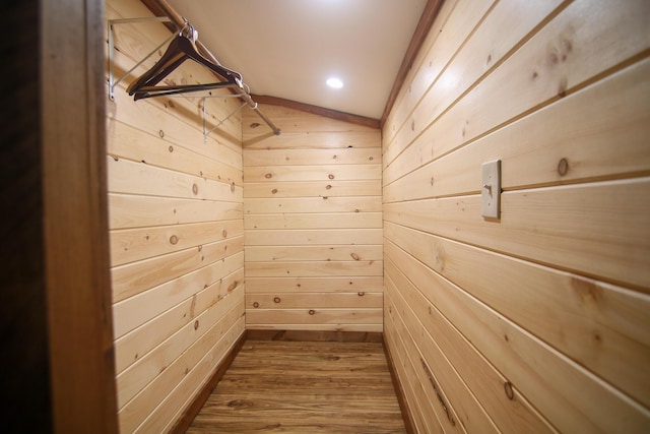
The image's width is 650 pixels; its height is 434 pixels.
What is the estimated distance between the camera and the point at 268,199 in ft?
7.41

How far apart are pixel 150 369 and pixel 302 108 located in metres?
2.23

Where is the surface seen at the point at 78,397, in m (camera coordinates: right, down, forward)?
(-0.31, 0.23, 0.28)

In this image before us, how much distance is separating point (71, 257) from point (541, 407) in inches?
32.0

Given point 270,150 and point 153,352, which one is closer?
point 153,352

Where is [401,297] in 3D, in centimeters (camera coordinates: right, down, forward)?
(52, 54, 150)

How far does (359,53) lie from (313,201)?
4.18 ft

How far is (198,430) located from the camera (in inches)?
54.4

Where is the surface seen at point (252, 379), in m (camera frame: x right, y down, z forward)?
(-0.58, 1.30, 1.77)

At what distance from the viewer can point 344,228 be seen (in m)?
2.25

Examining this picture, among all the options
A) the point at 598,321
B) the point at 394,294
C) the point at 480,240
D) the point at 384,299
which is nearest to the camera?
the point at 598,321

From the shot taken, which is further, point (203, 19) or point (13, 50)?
point (203, 19)

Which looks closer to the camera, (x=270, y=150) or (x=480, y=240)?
(x=480, y=240)

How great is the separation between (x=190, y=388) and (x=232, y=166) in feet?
5.50

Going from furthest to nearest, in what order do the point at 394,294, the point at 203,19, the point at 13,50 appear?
the point at 394,294 > the point at 203,19 > the point at 13,50

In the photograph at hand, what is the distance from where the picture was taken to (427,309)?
101 centimetres

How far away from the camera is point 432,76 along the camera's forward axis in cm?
96

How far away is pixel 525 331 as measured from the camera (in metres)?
0.47

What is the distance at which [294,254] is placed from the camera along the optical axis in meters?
2.26

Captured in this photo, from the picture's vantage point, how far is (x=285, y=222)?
7.41ft

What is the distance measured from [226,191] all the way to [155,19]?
3.97 ft

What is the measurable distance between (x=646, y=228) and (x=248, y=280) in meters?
2.40

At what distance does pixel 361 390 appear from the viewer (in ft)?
5.45
